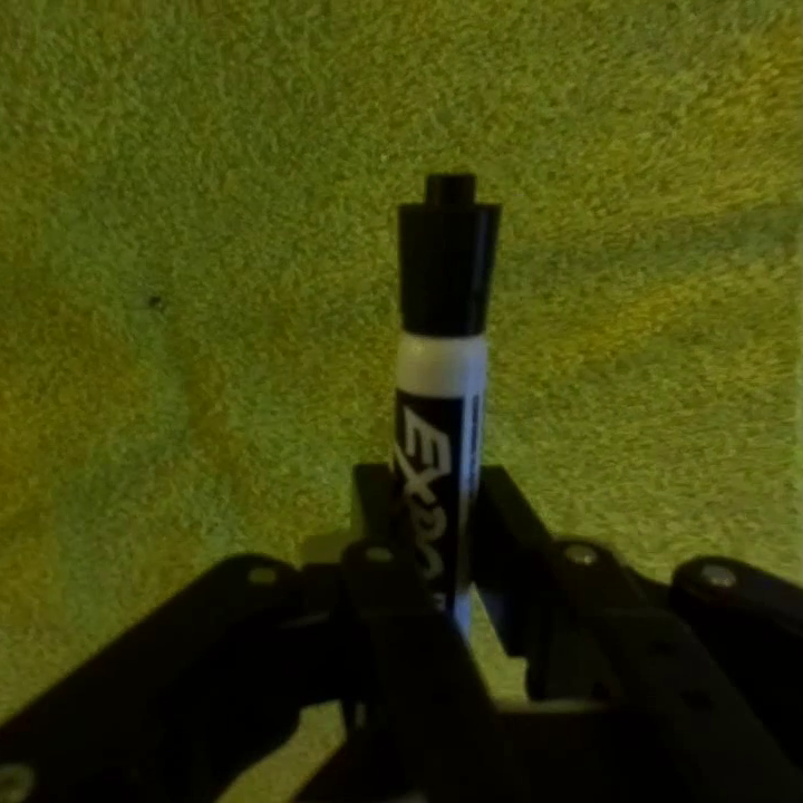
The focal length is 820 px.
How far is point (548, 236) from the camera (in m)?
0.201
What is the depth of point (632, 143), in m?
0.194
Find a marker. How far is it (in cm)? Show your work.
Pixel: (446, 224)
Opposite edges: (396, 398), (483, 404)
Apparent size = √((483 − 396)² + (404 − 398)²) = 87 px
Real size ≈ 1.6 cm
Depth = focal length × real size ÷ apparent size = 820 × 1.6 ÷ 87 = 15.1 cm
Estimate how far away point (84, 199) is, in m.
0.196
